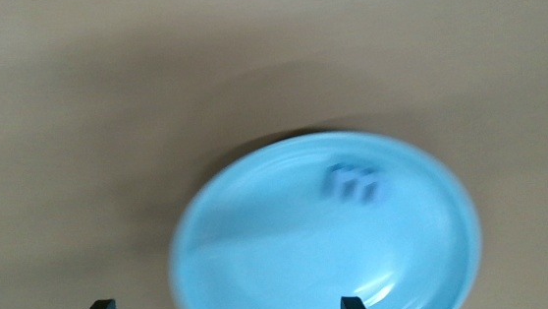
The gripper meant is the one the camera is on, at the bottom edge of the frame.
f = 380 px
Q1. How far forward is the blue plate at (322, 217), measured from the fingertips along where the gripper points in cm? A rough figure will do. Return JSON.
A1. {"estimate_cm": 9}

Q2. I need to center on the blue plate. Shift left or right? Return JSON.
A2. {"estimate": "right"}

